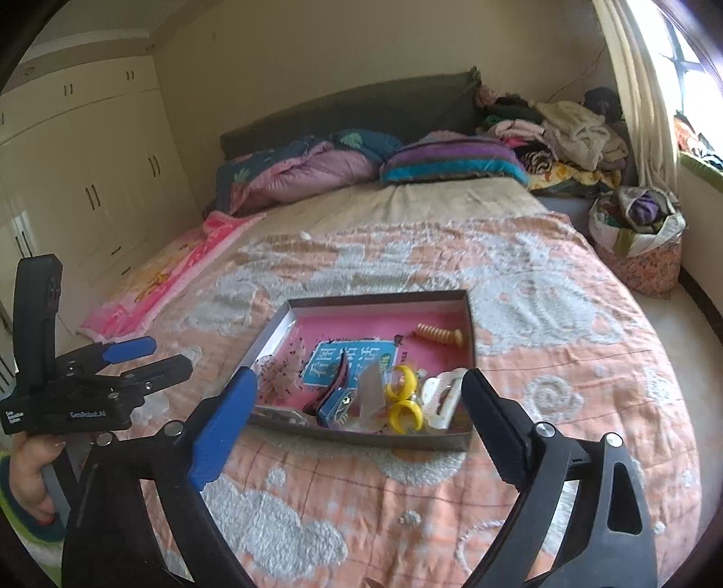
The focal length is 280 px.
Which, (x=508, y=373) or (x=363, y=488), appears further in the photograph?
(x=508, y=373)

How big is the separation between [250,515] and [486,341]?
357mm

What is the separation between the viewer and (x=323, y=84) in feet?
5.62

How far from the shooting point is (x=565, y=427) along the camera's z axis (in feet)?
0.68

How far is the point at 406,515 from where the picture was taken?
0.625 feet

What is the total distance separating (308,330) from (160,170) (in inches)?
110.15

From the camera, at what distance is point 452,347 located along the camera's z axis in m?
0.34

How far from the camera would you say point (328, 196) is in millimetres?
1246

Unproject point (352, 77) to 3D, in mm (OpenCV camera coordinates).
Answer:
(-51, -1692, 1648)

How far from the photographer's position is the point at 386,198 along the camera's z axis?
1001mm

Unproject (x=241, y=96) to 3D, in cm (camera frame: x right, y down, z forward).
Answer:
(-104.8, -177.3, 182.0)

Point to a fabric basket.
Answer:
(637, 235)

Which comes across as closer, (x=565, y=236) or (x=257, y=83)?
(x=565, y=236)

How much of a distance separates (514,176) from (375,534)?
1.23 metres

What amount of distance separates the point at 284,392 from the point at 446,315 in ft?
0.81

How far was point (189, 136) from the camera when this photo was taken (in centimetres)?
206.3

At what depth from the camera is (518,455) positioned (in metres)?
0.06

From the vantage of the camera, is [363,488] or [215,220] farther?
[215,220]
